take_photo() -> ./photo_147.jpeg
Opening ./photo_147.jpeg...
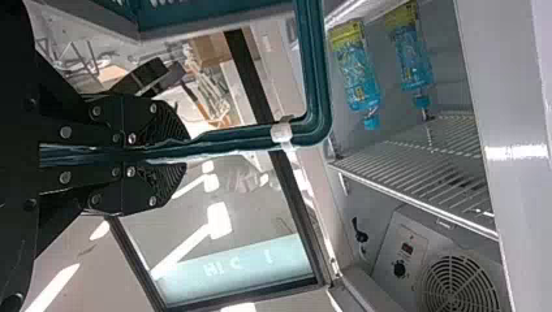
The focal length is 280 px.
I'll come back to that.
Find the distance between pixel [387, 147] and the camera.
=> 678 mm.
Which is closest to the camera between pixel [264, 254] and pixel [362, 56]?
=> Pixel [362, 56].
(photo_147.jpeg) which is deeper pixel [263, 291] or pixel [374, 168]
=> Pixel [263, 291].
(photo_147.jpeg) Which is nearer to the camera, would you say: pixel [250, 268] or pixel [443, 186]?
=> Pixel [443, 186].
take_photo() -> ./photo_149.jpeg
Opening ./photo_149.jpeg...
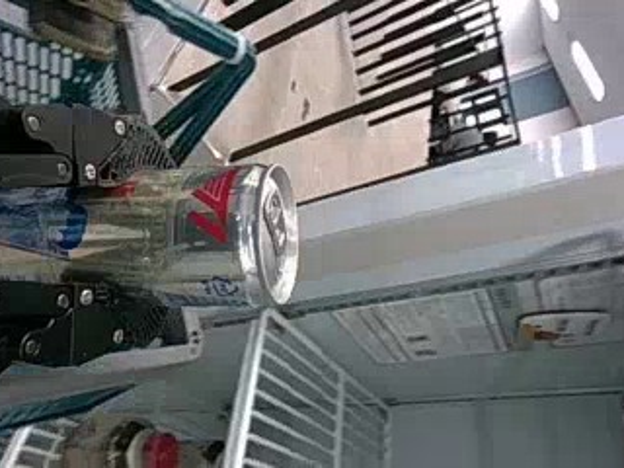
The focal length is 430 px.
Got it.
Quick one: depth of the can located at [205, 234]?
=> 144 mm.
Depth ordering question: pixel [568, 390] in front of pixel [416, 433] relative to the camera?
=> Yep.
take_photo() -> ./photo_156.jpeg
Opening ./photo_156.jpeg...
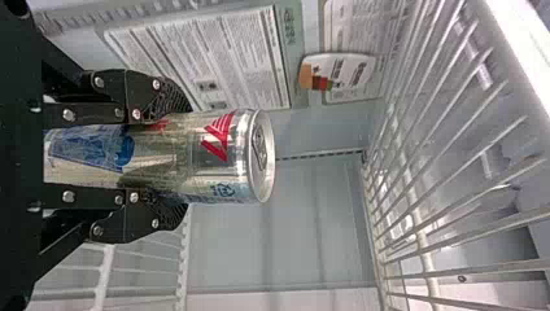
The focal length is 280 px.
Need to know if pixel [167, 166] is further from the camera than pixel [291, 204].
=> Nope.
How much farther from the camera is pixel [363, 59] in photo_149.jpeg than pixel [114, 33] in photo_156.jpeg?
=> 2791 mm.
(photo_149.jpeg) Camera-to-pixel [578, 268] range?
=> 308 mm.
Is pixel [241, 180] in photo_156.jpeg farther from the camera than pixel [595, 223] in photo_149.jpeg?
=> Nope.
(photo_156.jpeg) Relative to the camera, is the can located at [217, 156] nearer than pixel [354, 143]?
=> Yep.
